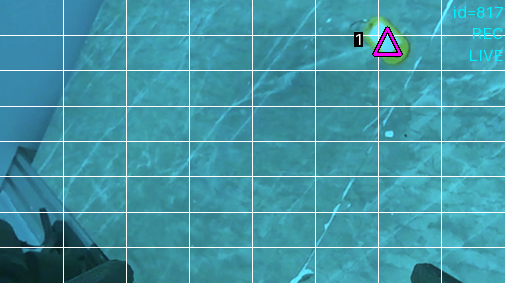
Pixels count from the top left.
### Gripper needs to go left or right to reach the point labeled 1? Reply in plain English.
From the hand's current position, the point labeled 1 is to the right.

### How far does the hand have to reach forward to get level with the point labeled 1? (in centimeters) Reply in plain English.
Along the tool axis, the point labeled 1 sits beyond the tool tip by 26.1cm.

